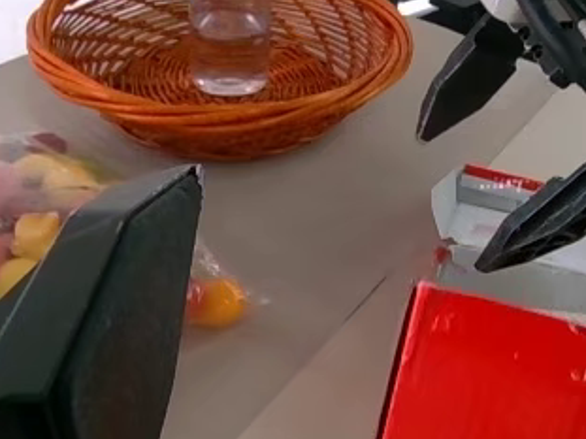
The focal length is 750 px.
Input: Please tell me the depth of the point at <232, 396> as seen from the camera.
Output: 14.0 inches
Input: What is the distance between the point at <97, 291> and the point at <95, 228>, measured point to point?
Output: 0.4 inches
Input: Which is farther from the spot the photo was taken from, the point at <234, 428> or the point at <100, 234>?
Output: The point at <234, 428>
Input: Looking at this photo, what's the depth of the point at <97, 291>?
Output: 2.8 inches
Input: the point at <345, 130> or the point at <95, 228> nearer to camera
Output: The point at <95, 228>
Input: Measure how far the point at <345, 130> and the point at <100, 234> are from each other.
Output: 18.7 inches
